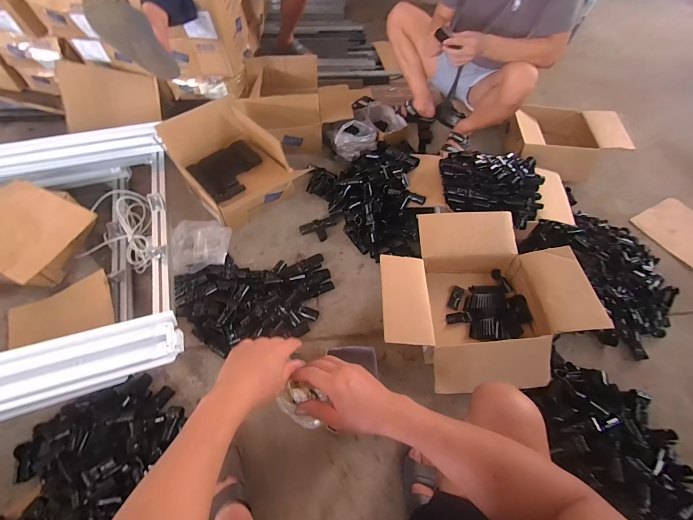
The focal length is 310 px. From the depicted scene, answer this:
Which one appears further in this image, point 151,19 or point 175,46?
point 175,46

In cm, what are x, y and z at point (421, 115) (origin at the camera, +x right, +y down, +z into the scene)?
(35.7, -68.9, 146.6)

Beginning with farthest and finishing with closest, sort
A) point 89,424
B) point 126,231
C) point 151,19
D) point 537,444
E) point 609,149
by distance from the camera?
1. point 609,149
2. point 126,231
3. point 151,19
4. point 89,424
5. point 537,444

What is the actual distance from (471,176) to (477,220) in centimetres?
15.6

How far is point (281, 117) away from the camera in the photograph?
3.891 feet

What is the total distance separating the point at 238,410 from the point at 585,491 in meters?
0.443

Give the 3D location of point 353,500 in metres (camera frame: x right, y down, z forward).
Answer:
(0.017, 0.593, 0.758)

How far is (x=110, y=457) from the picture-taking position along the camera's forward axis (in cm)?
70.6

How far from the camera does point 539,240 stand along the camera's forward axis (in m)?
1.100

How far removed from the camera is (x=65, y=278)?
0.986 m

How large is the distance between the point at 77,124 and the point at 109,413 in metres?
1.036

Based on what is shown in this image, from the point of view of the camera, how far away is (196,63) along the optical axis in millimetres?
1133

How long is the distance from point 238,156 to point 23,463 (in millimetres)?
1027

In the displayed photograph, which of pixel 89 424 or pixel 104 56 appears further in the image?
pixel 104 56

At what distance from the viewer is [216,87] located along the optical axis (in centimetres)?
120.3

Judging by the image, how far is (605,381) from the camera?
0.874 m

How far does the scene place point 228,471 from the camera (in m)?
0.734

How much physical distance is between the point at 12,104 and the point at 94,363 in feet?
4.500

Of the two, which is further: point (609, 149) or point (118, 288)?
point (609, 149)

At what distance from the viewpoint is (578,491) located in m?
0.381

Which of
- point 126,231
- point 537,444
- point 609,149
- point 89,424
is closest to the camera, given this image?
point 537,444

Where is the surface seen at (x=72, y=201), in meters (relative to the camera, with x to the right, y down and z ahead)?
(-0.883, -0.190, 0.989)

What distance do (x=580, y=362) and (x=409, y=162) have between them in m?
0.847
